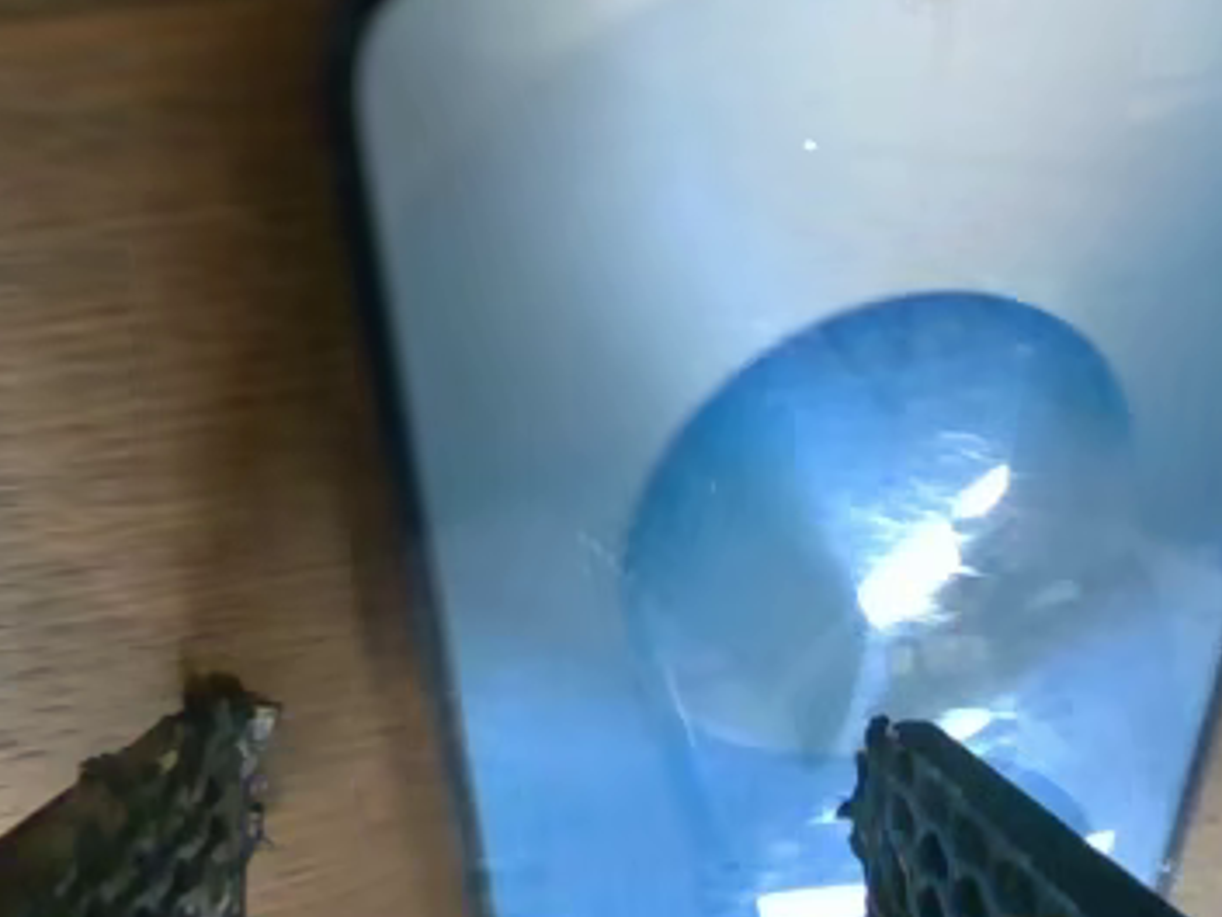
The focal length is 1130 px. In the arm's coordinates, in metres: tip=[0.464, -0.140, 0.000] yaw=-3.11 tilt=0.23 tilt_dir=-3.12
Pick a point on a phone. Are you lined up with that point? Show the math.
Phone: pixel (862, 168)
Where the gripper would land: (554, 733)
Error right in the picture ≈ 0.022 m
Error up in the picture ≈ 0.050 m
Picture right, in the arm's axes = (cos(yaw), sin(yaw)) = (cos(-3.11), sin(-3.11)) = (-1.000, -0.032)
Picture up, in the arm's axes = (-sin(yaw), cos(yaw)) = (0.032, -1.000)
Move = error right × picture right + error up × picture up = 0.022 × (-1.000, -0.032) + 0.050 × (0.032, -1.000) = (-0.020, -0.051) m
New position = tip + move = (0.464, -0.140) + (-0.020, -0.051) = (0.444, -0.191) m
Length of the move = √((-0.020)² + (-0.051)²) = 0.055 m
Lined up (within 0.02 m)? 0.055 ≥ 0.02, so no
